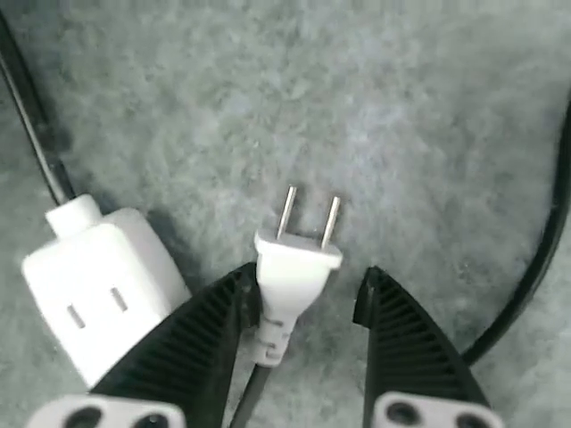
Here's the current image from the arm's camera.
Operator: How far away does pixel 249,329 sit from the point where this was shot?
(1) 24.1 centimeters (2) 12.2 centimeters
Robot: 2
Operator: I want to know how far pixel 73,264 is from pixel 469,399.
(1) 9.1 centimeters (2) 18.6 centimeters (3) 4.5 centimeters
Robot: 1
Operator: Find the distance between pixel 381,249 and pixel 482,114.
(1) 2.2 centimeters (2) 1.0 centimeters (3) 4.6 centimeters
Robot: 3
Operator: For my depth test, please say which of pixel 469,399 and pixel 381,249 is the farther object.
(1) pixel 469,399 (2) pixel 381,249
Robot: 2
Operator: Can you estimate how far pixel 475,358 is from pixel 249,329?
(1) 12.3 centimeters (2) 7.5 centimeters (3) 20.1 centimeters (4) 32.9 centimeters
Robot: 2
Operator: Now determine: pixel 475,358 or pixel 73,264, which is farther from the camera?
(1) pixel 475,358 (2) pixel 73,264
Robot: 1
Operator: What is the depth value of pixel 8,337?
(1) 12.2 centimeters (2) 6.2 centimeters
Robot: 1
